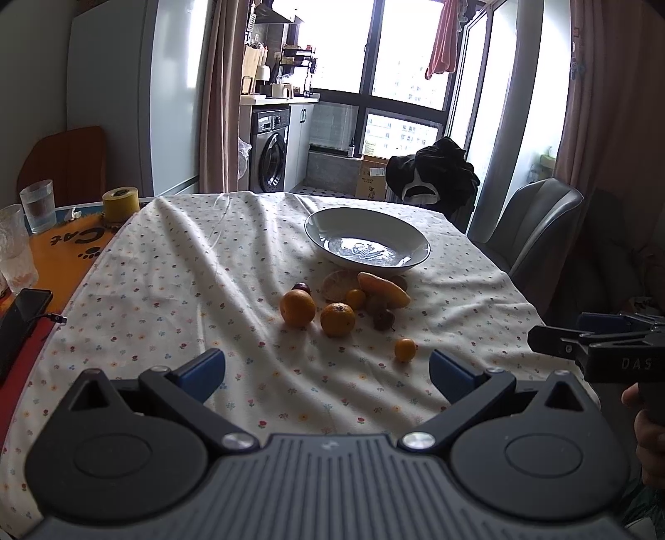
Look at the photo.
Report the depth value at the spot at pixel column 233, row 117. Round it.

Maybe 1.3 m.

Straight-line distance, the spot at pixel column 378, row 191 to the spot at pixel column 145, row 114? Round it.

I get 2.1 m.

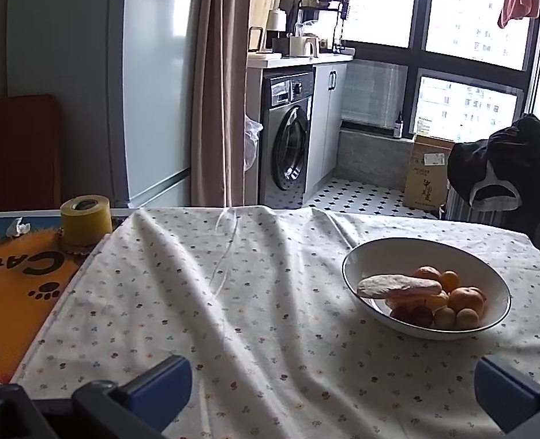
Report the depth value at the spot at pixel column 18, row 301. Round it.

Maybe 0.5 m.

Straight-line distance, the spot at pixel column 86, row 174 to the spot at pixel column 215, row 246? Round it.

I get 0.7 m.

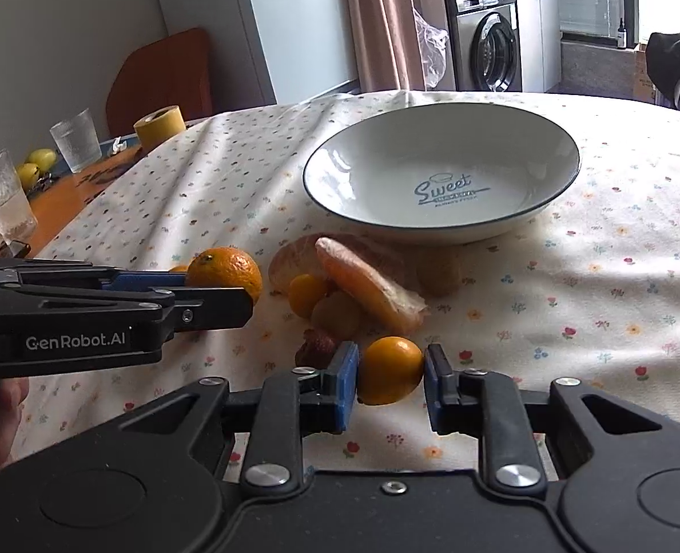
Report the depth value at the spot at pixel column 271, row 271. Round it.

Maybe 0.3 m.

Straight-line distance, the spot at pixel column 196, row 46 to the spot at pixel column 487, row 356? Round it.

I get 1.2 m.

